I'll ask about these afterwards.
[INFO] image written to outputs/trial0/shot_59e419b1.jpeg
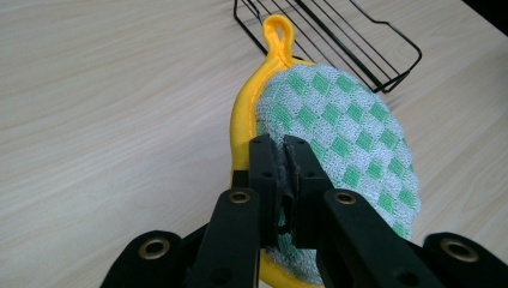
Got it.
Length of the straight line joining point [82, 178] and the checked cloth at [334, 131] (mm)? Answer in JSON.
{"estimate_mm": 214}
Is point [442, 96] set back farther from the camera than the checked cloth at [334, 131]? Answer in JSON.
{"estimate": true}
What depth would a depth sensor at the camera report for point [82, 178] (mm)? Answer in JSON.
{"estimate_mm": 224}
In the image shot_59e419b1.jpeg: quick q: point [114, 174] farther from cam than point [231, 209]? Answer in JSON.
{"estimate": true}
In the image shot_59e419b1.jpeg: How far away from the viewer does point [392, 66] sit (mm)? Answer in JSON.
{"estimate_mm": 354}
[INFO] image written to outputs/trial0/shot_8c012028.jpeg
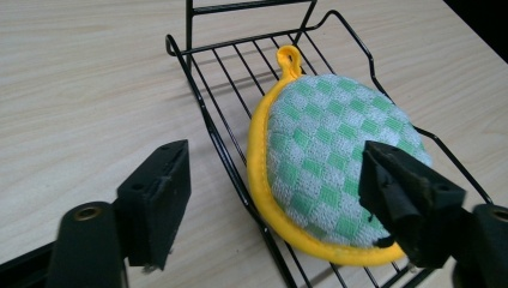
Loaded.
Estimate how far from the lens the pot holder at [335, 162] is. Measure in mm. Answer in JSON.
{"estimate_mm": 138}
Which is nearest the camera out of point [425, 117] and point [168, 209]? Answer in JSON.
{"estimate": "point [168, 209]"}
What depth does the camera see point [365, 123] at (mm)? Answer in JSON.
{"estimate_mm": 154}
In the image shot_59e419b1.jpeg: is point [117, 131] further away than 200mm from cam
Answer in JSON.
{"estimate": true}
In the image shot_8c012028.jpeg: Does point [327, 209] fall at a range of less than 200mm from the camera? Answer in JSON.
{"estimate": true}
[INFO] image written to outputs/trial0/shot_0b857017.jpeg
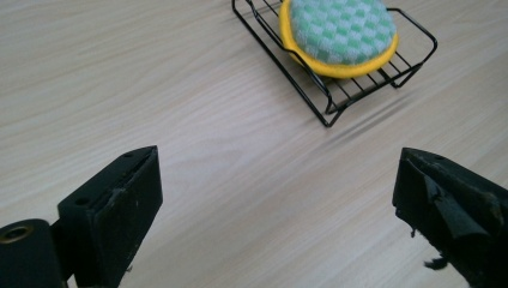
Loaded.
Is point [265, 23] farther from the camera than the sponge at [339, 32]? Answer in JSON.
{"estimate": true}
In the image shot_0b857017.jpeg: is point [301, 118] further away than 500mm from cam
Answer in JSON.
{"estimate": false}
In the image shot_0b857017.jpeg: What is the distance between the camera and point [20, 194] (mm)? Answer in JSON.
{"estimate_mm": 214}
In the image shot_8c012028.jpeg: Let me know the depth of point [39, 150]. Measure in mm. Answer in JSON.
{"estimate_mm": 168}
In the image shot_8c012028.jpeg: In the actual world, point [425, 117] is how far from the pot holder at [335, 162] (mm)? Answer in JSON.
{"estimate_mm": 188}
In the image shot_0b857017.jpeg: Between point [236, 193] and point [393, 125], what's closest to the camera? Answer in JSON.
{"estimate": "point [236, 193]"}
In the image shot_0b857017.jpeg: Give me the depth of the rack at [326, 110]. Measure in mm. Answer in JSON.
{"estimate_mm": 253}
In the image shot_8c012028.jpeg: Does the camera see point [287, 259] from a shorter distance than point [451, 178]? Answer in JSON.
{"estimate": true}
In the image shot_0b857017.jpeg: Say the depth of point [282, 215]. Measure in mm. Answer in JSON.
{"estimate_mm": 228}
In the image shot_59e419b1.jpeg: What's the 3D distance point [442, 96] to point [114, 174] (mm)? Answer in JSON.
{"estimate_mm": 406}
